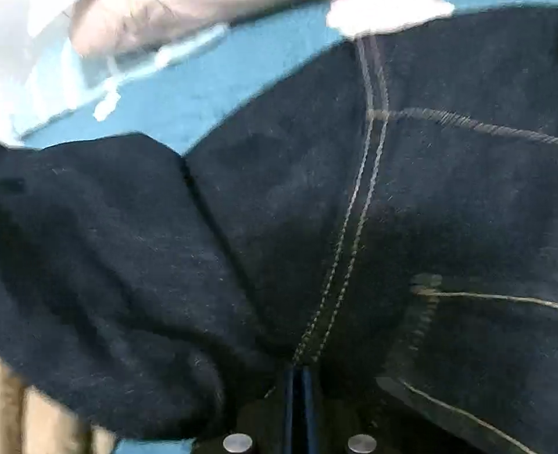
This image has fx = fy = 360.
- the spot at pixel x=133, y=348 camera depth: 12cm
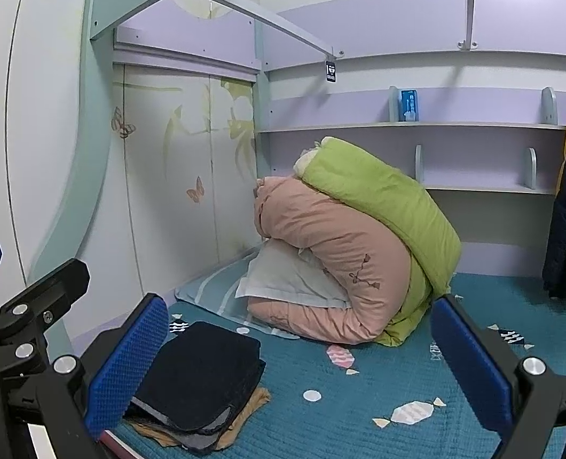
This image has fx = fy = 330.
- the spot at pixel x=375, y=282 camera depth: 83cm
